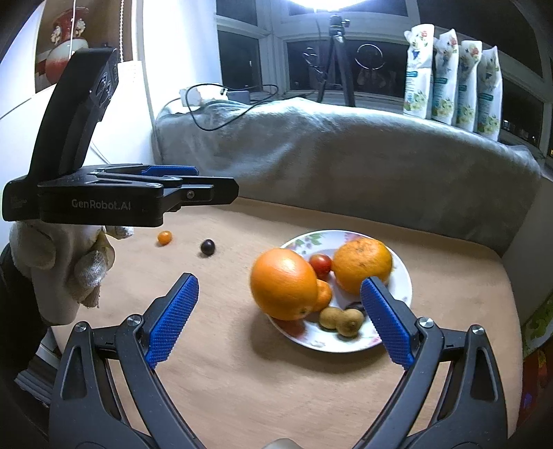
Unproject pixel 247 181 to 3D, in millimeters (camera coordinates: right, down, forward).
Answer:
(-55, -67, 382)

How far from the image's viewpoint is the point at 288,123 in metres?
0.31

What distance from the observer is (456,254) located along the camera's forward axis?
10.00 inches

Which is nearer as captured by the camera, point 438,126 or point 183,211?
point 438,126

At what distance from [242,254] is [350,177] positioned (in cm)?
20.5

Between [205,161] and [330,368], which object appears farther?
[205,161]

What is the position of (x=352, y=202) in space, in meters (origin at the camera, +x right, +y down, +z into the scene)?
(0.122, -0.026, 0.333)

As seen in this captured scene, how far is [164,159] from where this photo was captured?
503 mm

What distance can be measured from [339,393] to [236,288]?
0.610 ft

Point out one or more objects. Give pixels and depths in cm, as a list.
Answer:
- tan worktop [242,363]: 18.3 cm
- cherry tomato [320,263]: 26.3 cm
- dark berry [207,247]: 32.4 cm
- kumquat [164,237]: 35.3 cm
- table [277,380]: 16.5 cm
- blanket-covered backrest [346,155]: 29.4 cm

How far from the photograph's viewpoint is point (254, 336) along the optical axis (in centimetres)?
21.2

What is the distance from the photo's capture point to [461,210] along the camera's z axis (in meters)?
0.25

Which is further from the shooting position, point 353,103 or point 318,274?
point 353,103

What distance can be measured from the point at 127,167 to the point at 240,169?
244mm

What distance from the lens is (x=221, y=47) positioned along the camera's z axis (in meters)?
0.64

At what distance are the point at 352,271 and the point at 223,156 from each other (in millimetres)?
310

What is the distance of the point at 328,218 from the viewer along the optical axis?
1.181 ft

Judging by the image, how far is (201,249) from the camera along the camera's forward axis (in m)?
0.33
